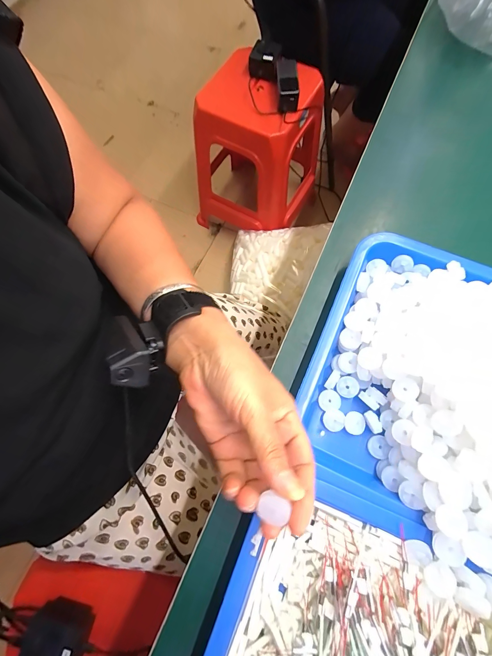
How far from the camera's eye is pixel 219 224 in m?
1.229

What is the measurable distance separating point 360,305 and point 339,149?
139.5 centimetres

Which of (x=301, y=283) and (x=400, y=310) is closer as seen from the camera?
(x=400, y=310)

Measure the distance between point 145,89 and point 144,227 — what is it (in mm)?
1753

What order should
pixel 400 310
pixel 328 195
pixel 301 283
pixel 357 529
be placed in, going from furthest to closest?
1. pixel 328 195
2. pixel 301 283
3. pixel 400 310
4. pixel 357 529

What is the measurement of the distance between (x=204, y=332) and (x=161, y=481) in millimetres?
323

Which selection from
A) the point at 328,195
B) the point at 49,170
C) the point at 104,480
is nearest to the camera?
the point at 49,170

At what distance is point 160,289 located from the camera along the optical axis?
251 mm

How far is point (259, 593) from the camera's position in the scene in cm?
23.6

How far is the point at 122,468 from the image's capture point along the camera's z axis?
38.5cm

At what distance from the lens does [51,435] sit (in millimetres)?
252

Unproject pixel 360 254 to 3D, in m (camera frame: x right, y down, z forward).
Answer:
(0.122, -0.078, 0.307)

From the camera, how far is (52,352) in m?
0.219

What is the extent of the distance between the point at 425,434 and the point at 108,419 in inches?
12.48

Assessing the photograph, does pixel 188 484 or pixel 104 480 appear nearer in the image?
pixel 104 480

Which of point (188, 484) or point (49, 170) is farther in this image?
point (188, 484)

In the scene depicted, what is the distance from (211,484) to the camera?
0.485 meters

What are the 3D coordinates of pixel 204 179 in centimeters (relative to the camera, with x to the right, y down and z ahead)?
(-15.2, -54.0, 104.4)

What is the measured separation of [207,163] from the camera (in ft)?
3.252

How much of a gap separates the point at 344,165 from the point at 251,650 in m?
1.679

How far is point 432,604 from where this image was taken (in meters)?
0.216

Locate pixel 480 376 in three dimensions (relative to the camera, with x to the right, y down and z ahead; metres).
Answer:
(0.205, 0.042, 0.252)

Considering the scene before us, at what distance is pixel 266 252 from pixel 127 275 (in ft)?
2.452
